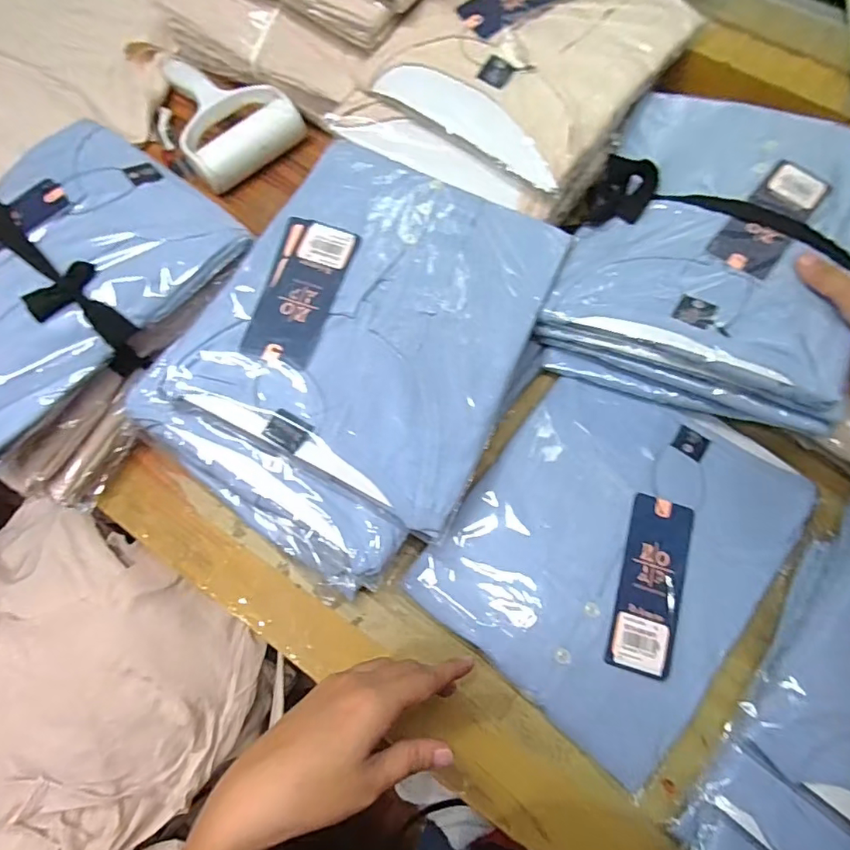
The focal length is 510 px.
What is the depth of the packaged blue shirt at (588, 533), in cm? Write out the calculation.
Edge pixels: (735, 431), (526, 696)
Real size: about 24.9 cm
Apparent size = sqrt((735 - 526)^2 + (696 - 431)^2) = 337 px
Distance = focal length * real size / apparent size = 510 * 24.9 / 337 = 37.7 cm
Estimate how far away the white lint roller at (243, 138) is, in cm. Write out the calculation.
Edge pixels: (172, 57), (252, 176)
Real size: about 14.8 cm
Apparent size = sqrt((252 - 172)^2 + (176 - 57)^2) = 143 px
Distance = focal length * real size / apparent size = 510 * 14.8 / 143 = 52.8 cm
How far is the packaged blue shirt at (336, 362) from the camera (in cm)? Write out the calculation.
Edge pixels: (461, 189), (308, 464)
Real size: about 22.6 cm
Apparent size = sqrt((461 - 308)^2 + (464 - 189)^2) = 315 px
Distance = focal length * real size / apparent size = 510 * 22.6 / 315 = 36.6 cm
